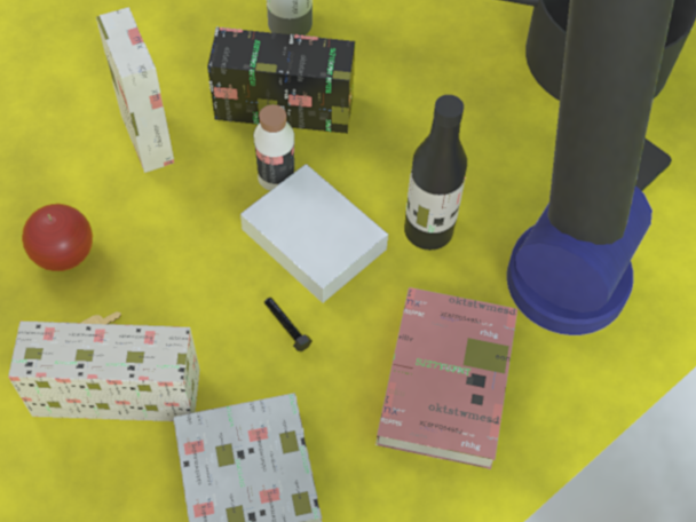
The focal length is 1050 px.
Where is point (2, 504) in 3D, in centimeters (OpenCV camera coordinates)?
(-35.1, 24.7, 107.0)

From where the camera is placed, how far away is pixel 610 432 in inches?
44.26

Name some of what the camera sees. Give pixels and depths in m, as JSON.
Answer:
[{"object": "box", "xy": [136, 88], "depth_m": 1.157}, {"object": "bottle", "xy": [274, 148], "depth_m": 1.203}, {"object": "book", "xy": [448, 378], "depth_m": 1.121}]

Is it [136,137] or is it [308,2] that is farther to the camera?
[308,2]

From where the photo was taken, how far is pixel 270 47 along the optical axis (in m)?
1.26

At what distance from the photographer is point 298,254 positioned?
118.9 centimetres

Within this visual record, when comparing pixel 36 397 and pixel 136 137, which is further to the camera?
pixel 136 137

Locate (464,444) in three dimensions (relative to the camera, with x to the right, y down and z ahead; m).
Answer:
(0.121, 0.191, 1.083)

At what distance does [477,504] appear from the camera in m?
1.08

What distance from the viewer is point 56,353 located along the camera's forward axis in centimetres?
104.6

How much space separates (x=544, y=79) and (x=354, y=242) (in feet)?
1.19

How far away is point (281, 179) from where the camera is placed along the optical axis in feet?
4.12

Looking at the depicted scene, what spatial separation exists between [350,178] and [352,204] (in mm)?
71

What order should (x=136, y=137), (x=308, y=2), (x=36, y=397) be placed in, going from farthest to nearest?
(x=308, y=2) → (x=136, y=137) → (x=36, y=397)

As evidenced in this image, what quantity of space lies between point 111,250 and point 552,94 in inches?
23.39

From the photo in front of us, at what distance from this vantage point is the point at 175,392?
1.05 meters

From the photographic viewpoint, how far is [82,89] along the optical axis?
1.35m

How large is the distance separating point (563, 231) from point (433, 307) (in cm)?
17.6
